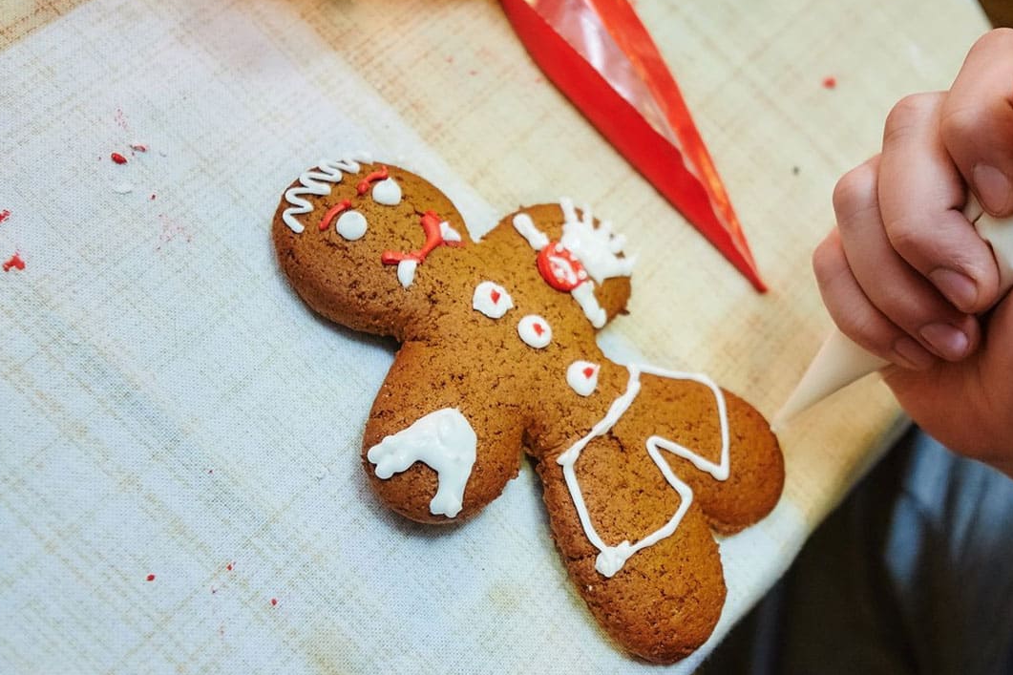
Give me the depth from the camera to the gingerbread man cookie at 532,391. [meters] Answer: 0.297 m, roughly.
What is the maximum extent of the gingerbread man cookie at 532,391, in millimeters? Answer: Best guess, 123 mm.
